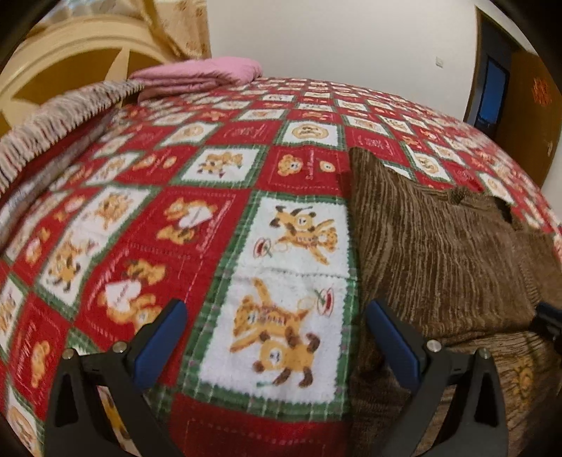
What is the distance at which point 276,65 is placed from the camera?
1.253m

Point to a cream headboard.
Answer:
(70,45)

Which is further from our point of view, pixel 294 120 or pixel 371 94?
pixel 371 94

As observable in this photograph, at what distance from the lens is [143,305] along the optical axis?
0.360 feet

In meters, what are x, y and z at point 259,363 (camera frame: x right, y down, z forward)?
(-0.007, 0.060, 0.092)

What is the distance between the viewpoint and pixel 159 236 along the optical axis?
5.90 inches

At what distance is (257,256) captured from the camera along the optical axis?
13.8 cm

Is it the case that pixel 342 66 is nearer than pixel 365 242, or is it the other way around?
pixel 365 242

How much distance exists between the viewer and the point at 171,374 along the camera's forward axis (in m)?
0.084

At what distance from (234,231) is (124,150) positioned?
295 mm

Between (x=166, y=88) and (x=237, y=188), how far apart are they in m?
0.776

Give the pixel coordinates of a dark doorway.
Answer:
(492,90)

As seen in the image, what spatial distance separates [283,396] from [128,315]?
0.330 feet

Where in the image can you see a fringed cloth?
(52,120)

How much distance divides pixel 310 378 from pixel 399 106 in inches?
32.62

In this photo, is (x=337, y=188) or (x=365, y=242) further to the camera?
(x=337, y=188)

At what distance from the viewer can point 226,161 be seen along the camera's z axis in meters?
0.228

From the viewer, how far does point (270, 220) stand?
0.531ft

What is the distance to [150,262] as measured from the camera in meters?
0.133

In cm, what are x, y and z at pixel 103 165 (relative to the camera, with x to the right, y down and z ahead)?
(-28.2, -12.3, 25.4)

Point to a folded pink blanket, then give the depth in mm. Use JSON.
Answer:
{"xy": [200, 75], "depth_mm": 577}
